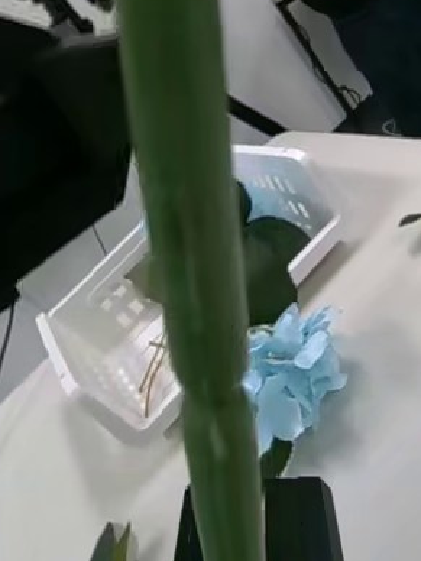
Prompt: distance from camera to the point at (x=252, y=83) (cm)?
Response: 230.2 centimetres.

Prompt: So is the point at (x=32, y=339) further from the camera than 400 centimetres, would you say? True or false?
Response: False.

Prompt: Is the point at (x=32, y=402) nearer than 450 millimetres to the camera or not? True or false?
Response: False.

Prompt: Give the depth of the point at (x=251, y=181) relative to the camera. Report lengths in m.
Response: 0.800 metres.

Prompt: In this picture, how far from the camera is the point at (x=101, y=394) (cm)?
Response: 63.3 centimetres.

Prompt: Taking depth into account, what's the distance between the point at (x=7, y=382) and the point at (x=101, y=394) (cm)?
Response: 183.8 centimetres.

